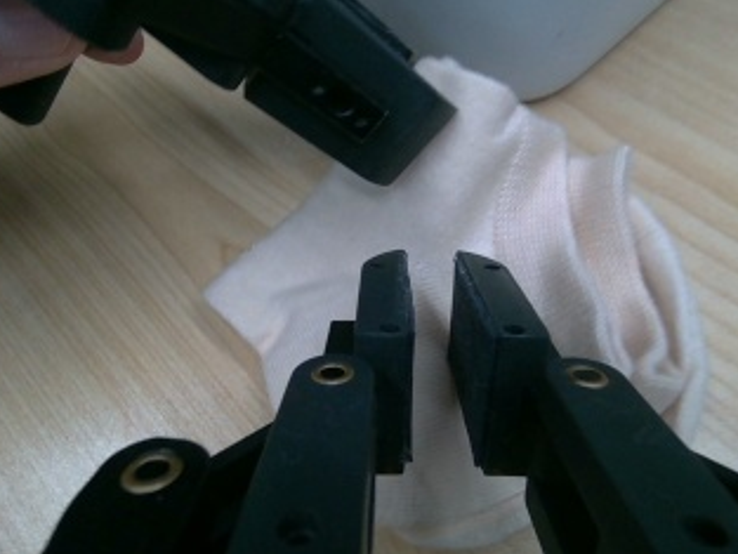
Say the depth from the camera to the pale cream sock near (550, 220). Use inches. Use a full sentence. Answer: From the look of it, the pale cream sock near (550, 220) is 4.1 in from the camera.
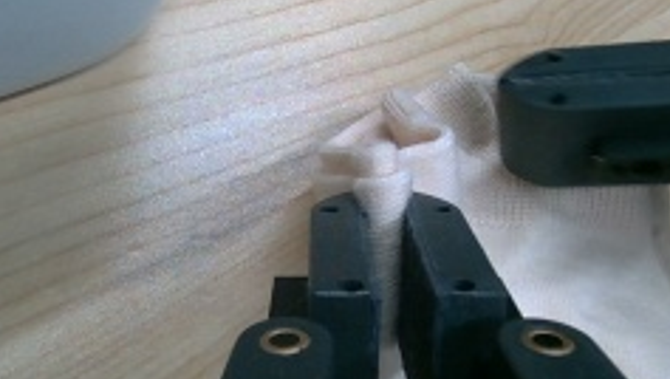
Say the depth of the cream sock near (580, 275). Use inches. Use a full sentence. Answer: From the look of it, the cream sock near (580, 275) is 5.7 in from the camera.
